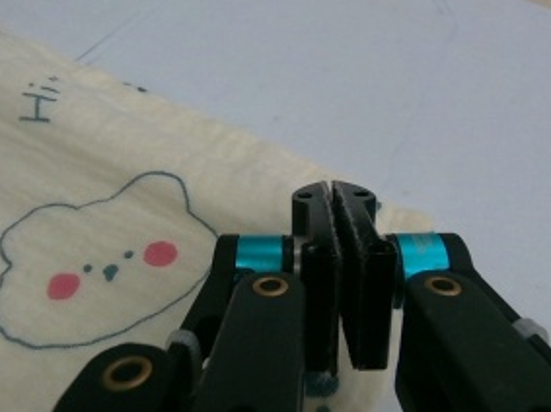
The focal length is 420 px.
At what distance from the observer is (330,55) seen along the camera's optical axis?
19.1 centimetres

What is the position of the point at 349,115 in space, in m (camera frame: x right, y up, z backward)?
(0.030, 0.037, -0.172)

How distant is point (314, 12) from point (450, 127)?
0.090 meters

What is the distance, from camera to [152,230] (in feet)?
0.450

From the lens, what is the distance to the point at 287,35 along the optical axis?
7.72 inches

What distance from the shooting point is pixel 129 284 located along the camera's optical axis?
12.7 centimetres

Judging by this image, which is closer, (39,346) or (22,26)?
(39,346)

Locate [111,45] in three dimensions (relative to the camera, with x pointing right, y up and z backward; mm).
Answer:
(-70, 69, -183)

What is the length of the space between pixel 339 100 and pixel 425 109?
3.7 centimetres

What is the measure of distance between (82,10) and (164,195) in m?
0.113

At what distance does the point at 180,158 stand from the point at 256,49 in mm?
77

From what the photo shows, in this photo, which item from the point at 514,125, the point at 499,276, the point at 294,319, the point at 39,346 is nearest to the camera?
the point at 294,319

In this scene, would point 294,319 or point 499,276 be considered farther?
point 499,276

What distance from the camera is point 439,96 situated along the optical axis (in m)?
0.183

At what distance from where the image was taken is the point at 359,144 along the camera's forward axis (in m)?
0.164

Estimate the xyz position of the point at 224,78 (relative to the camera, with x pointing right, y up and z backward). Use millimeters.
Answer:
(-21, 53, -177)

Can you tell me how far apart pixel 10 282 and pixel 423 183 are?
139 millimetres

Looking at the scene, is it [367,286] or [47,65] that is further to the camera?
[47,65]

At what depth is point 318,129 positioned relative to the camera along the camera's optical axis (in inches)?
6.56

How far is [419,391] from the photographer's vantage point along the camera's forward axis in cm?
7.1

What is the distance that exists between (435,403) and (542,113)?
166mm

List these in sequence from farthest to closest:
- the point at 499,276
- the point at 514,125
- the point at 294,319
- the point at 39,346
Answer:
the point at 514,125 → the point at 499,276 → the point at 39,346 → the point at 294,319

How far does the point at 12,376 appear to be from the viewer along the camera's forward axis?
11.2 cm
